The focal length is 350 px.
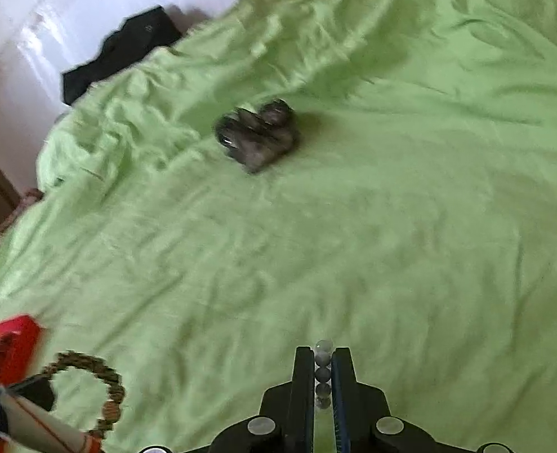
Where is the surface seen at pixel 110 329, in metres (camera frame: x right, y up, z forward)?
(-0.157, -0.089, 0.282)

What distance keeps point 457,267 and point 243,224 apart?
187 mm

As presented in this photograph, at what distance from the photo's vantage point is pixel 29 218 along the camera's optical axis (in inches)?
24.76

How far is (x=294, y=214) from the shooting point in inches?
11.48

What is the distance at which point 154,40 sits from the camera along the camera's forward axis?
63.0cm

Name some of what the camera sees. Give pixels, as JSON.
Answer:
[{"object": "red box", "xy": [8, 341]}, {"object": "strand", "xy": [324, 374]}]

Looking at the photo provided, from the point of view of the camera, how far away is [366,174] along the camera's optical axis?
293 millimetres

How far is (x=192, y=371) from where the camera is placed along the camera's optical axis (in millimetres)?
213

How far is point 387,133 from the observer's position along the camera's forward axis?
33.1 cm

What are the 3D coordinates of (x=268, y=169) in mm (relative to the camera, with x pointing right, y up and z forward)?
(-11, 61, 370)

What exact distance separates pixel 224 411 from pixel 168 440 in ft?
0.146

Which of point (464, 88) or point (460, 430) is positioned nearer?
point (460, 430)

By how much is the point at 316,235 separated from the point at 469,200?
117 millimetres

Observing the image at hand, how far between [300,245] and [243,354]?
3.68 inches

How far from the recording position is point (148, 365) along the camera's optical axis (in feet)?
0.752

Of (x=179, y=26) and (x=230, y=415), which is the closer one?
(x=230, y=415)

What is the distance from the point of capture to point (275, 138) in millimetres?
373

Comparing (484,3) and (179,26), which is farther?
(179,26)
